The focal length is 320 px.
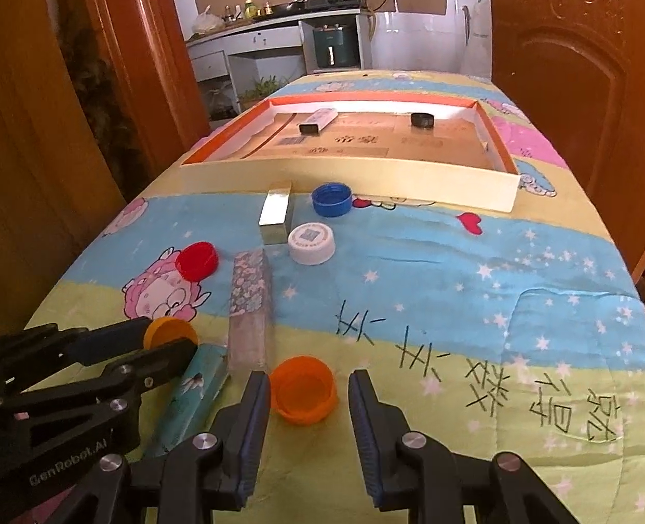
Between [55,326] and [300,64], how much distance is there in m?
2.193

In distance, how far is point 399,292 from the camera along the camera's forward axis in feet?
0.584

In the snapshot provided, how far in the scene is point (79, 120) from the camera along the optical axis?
0.257 m

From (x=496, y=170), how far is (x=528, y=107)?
78.9cm

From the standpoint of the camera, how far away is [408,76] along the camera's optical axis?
0.633 m

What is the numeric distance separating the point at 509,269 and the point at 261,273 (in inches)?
6.13

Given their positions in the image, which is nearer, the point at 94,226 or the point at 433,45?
the point at 94,226

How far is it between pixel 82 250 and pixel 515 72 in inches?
46.35

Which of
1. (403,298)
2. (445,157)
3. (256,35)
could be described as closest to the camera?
(403,298)

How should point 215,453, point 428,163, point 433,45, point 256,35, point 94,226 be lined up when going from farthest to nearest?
1. point 433,45
2. point 256,35
3. point 94,226
4. point 428,163
5. point 215,453

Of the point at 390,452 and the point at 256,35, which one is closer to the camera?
the point at 390,452

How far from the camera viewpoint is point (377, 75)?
65.7 cm

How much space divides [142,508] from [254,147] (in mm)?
370

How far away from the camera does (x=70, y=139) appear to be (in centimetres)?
25.2

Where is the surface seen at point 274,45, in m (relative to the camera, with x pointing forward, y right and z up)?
(1.575, -0.270, 1.307)

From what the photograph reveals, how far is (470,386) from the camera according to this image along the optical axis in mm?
131

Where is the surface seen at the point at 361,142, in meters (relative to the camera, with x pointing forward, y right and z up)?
(0.328, 0.043, 0.131)

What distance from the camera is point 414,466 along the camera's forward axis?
2.62 inches

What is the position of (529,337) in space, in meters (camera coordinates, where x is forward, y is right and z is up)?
(0.144, 0.114, -0.038)

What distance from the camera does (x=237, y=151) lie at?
0.363m

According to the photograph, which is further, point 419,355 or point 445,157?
point 445,157

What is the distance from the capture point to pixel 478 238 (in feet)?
0.672

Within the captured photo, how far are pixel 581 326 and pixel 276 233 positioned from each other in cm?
21.1
